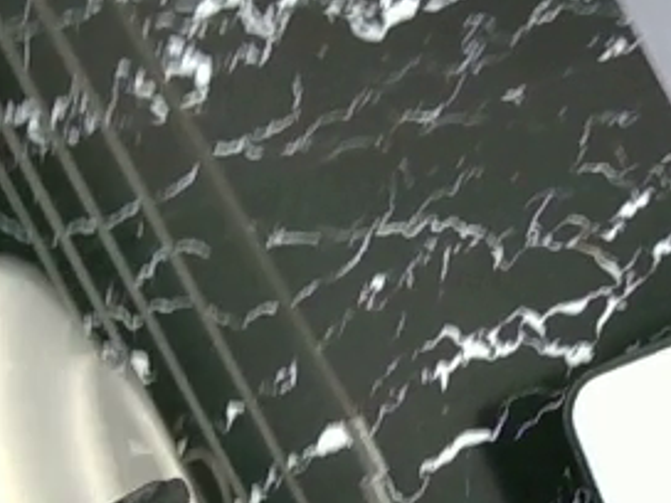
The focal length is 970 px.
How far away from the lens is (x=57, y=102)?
45.7 cm

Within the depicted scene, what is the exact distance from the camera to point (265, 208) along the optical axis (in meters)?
0.48

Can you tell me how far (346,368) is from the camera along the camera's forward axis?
0.47 metres

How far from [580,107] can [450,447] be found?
9.72 inches

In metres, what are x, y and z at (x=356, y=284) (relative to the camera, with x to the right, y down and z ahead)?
(0.011, 0.017, 0.492)

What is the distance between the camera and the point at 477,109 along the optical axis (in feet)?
1.86

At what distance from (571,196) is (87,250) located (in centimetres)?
28.7

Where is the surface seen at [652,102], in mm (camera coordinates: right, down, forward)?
(212, -100, 641)

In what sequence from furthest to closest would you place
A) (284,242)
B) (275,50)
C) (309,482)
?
(275,50), (284,242), (309,482)

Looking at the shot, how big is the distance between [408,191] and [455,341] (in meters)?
0.09

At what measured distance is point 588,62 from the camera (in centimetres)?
62.5

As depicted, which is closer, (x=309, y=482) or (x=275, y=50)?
(x=309, y=482)

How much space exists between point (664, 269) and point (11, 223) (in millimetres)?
380

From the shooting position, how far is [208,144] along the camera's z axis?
483 mm

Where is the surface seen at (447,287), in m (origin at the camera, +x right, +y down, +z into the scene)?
(0.060, 0.019, 0.516)

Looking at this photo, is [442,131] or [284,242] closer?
[284,242]

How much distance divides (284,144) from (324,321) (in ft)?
0.30

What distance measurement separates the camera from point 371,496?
0.45m

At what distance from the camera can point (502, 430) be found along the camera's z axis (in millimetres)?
500

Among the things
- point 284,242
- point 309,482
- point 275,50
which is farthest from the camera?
point 275,50

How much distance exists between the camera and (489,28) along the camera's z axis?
0.59 metres

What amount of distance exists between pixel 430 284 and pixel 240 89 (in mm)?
136

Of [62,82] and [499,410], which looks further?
[499,410]
